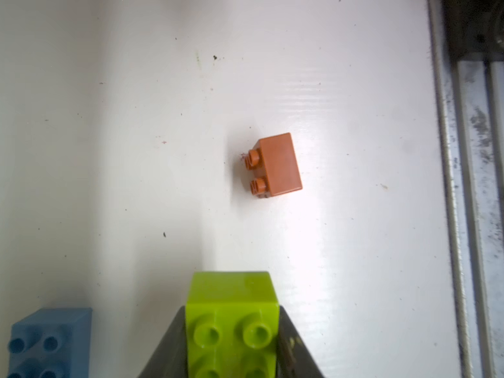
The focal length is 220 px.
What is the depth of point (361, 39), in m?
0.166
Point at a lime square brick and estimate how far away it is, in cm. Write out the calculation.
Location: (231, 307)
Edges: (186, 329), (277, 329)
Size in pixels = 277 - 186 = 91 px
True size: about 3.2 cm
Distance = focal length * true size / size in pixels = 220 * 3.2 / 91 = 7.7 cm
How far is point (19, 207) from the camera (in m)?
0.136
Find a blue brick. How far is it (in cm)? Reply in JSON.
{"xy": [50, 337], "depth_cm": 11.5}
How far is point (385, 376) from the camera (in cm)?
15.2
